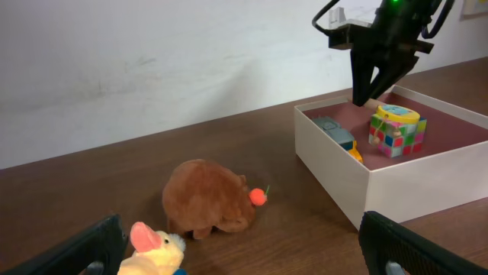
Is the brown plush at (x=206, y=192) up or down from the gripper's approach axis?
down

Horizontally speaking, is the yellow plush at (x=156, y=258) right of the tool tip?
nope

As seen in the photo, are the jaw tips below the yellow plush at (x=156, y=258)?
nope

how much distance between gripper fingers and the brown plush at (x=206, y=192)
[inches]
7.7 inches

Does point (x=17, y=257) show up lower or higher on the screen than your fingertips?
lower

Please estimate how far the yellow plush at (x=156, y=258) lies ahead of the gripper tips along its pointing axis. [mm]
94 millimetres

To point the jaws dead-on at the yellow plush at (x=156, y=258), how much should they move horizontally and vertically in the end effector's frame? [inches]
3.4 inches to the left, 5.5 inches down

